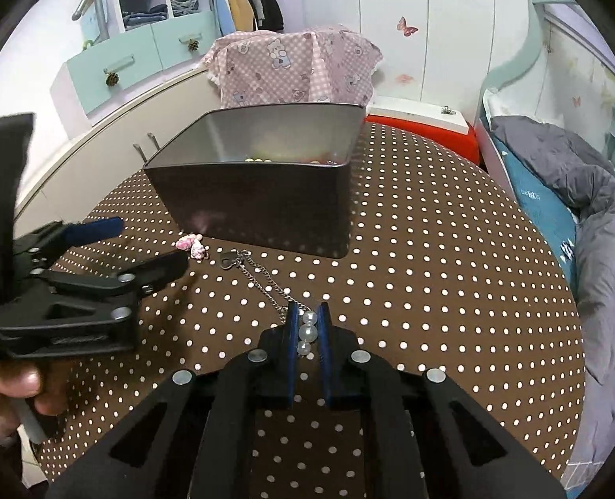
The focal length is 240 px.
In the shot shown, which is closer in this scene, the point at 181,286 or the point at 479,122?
the point at 181,286

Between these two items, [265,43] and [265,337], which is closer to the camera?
[265,337]

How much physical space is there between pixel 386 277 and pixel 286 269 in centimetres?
6.3

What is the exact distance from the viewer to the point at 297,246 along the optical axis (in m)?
0.157

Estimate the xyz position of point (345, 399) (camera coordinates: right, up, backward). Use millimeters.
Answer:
(11, -44, -60)

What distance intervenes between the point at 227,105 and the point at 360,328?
3.632ft

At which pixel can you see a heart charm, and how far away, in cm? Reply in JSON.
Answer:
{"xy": [226, 261], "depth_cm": 16.3}

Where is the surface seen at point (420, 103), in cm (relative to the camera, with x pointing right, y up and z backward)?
(68.7, 88.7, -117.3)

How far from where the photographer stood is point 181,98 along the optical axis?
2.328ft

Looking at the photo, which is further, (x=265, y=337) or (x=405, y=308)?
(x=405, y=308)

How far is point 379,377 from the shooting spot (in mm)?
63

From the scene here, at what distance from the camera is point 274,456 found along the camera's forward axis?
86mm

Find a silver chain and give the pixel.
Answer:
[263, 278]

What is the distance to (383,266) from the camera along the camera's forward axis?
0.149 m

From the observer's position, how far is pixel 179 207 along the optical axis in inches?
6.38

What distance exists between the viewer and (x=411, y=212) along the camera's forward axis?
0.175m

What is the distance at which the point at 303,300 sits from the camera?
0.140 metres

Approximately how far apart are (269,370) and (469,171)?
0.812 ft

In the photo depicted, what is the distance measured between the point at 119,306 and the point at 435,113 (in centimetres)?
148.6
